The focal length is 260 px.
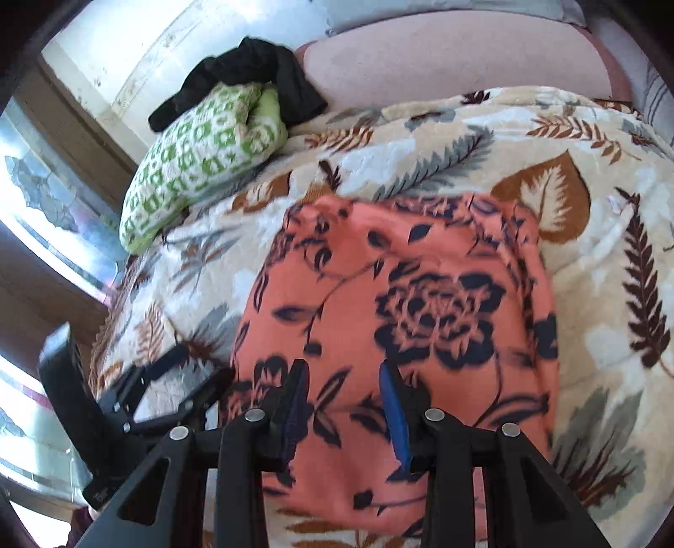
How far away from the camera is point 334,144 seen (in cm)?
38.9

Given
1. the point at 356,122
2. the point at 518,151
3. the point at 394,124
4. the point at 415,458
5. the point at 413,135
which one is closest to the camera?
the point at 415,458

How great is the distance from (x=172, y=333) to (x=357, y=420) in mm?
308

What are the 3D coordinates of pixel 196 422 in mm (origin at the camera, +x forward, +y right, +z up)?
(137, -96, -83)

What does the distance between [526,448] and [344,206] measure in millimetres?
234

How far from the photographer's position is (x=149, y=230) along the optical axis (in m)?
0.473

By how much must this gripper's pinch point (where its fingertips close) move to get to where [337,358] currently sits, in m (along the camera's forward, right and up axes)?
(0.023, -0.004, 0.000)

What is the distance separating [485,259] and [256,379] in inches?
6.73

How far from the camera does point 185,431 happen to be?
0.063 meters

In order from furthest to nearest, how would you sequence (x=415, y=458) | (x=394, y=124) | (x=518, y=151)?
1. (x=394, y=124)
2. (x=518, y=151)
3. (x=415, y=458)

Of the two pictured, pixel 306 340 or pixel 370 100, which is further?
pixel 370 100

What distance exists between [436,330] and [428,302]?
2.0 cm

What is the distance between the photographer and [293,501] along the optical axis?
0.365ft

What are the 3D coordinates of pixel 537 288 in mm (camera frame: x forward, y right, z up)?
(121, 116, 5)

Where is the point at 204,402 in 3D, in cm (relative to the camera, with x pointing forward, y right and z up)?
(15.4, -9.8, -7.5)

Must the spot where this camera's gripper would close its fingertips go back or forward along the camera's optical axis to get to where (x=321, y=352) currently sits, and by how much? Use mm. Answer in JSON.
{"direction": "forward", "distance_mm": 27}

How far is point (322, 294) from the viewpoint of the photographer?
0.587 ft

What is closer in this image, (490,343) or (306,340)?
(490,343)

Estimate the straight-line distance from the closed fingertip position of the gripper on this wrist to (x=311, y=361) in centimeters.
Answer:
3.2

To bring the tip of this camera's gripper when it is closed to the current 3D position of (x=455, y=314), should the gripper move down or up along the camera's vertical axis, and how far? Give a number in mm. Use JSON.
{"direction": "up", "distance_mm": 26}

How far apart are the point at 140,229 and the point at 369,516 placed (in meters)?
0.670

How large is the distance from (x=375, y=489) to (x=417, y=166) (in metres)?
0.328

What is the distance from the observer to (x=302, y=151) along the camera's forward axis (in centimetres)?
43.2

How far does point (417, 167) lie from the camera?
0.285 meters

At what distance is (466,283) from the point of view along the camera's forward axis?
0.145 meters

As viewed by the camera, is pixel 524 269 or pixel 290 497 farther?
pixel 524 269

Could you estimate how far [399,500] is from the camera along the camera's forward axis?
9.9cm
